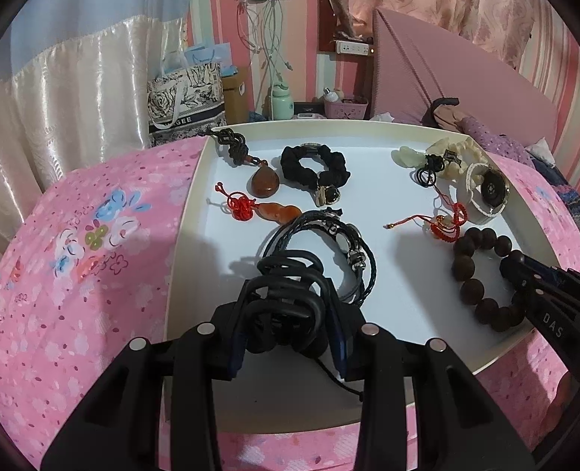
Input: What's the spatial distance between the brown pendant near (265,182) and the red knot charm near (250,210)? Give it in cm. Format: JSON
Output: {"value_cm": 3.2}
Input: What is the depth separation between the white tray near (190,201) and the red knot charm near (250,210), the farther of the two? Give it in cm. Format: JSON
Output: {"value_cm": 2.7}
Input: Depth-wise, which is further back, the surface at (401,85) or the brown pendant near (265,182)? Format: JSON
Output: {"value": "surface at (401,85)"}
